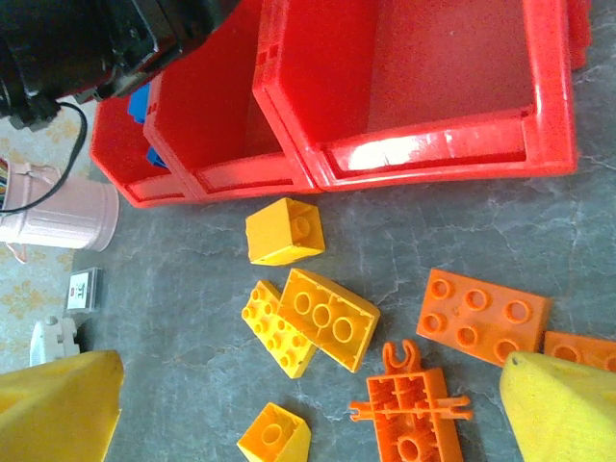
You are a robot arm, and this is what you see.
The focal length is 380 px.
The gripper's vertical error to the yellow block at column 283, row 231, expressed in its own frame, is 29 mm down.
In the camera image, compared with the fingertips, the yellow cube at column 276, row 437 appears lower.
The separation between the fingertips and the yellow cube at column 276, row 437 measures 165 mm.
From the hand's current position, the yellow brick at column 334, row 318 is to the right.
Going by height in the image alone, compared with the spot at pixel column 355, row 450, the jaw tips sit higher.
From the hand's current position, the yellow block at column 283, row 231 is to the left.
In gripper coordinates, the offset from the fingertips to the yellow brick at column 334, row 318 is 12 mm right, 62 mm down and 96 mm forward.
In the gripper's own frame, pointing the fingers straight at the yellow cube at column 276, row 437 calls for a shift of 22 mm left and 142 mm down.
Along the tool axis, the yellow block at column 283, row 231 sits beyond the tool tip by 135 mm.
